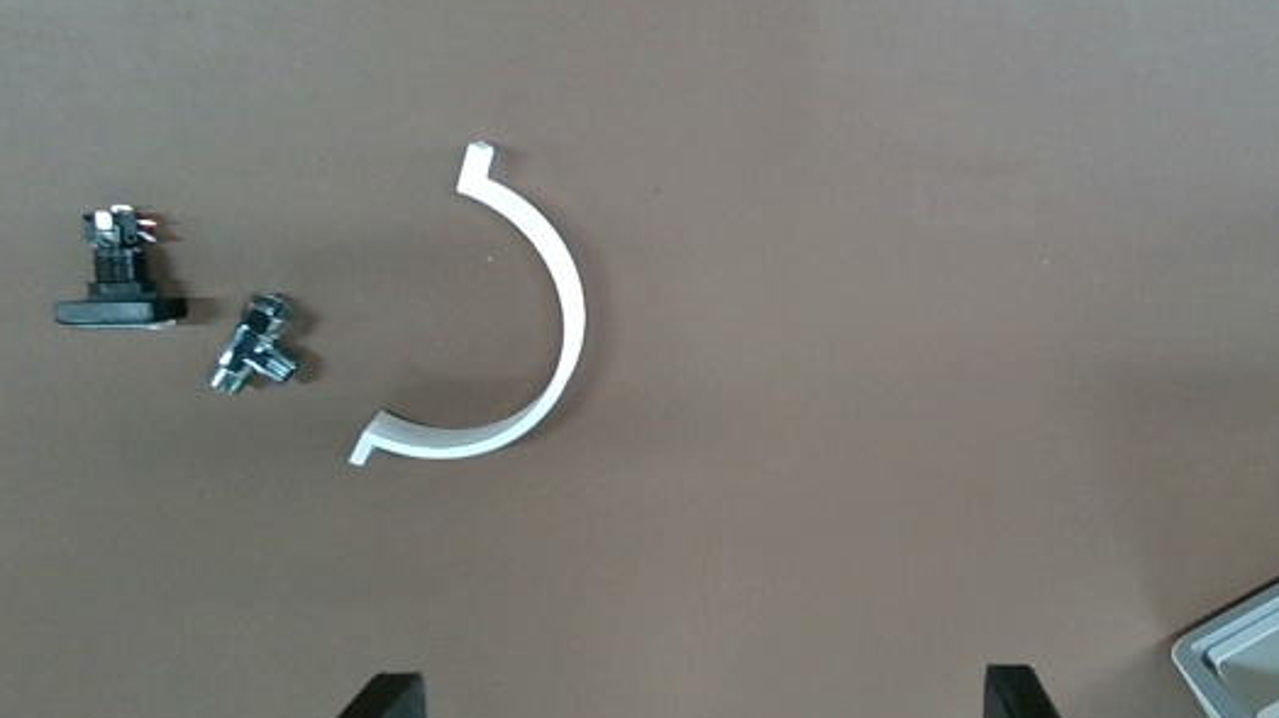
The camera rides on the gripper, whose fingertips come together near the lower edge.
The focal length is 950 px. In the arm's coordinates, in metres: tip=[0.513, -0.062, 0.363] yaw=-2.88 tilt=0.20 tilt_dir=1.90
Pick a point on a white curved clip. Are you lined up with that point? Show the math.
White curved clip: at (396, 433)
Going straight down, the gripper lands at: (739, 252)
Offset right in the image ≈ -0.198 m
Offset up in the image ≈ -0.096 m
Image right, in the arm's axes = (cos(yaw), sin(yaw)) = (cos(-2.88), sin(-2.88)) = (-0.966, -0.259)
Image up, in the arm's axes = (-sin(yaw), cos(yaw)) = (0.259, -0.966)
Move = offset right × image right + offset up × image up = -0.198 × (-0.966, -0.259) + (-0.096) × (0.259, -0.966) = (0.166, 0.144) m
Goal = tip + move = (0.513, -0.062) + (0.166, 0.144) = (0.679, 0.082) m
Distance to move = √(0.166² + 0.144²) = 0.220 m
Lined up (within 0.02 m)? 0.220 ≥ 0.02, so no
